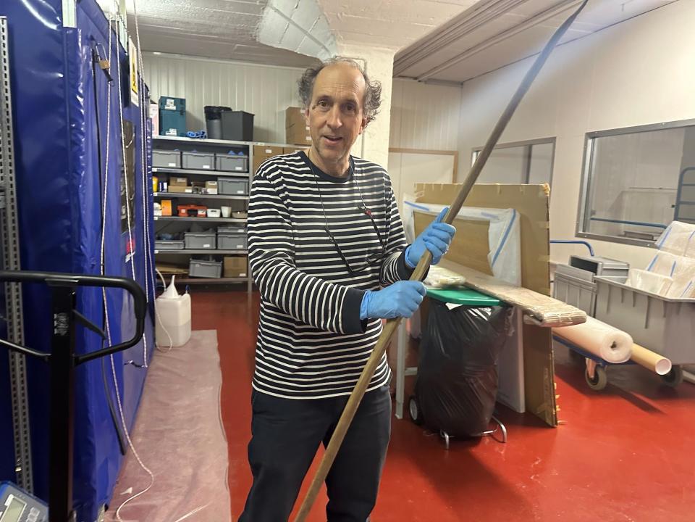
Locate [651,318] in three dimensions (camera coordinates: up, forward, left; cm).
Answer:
(-38, 310, -200)

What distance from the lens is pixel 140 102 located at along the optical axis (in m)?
2.77

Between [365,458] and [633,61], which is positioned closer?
[365,458]

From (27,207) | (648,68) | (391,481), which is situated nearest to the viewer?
(27,207)

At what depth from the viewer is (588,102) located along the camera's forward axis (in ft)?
15.3

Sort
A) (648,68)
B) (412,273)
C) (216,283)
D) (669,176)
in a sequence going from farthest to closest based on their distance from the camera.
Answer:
(216,283), (669,176), (648,68), (412,273)

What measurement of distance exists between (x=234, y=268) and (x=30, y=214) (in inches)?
161

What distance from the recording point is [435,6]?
3135mm

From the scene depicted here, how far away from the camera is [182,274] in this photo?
5645mm

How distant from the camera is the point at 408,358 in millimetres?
3682

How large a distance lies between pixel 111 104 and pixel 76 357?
3.99ft

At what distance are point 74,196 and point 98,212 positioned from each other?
0.17 metres

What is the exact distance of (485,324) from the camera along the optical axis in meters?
2.30

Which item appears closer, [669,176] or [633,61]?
[633,61]

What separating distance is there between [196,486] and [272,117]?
502 centimetres

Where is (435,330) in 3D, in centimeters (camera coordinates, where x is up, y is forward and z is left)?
(-36, 245, -46)

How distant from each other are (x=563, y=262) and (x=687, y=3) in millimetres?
2387

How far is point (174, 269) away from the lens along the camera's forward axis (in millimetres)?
5684

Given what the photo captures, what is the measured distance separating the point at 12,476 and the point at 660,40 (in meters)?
5.10

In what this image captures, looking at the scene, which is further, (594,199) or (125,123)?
(594,199)

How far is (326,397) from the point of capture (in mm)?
1147

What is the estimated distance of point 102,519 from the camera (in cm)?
181

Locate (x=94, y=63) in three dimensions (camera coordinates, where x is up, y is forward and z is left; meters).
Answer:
(0.69, 1.65, 0.89)
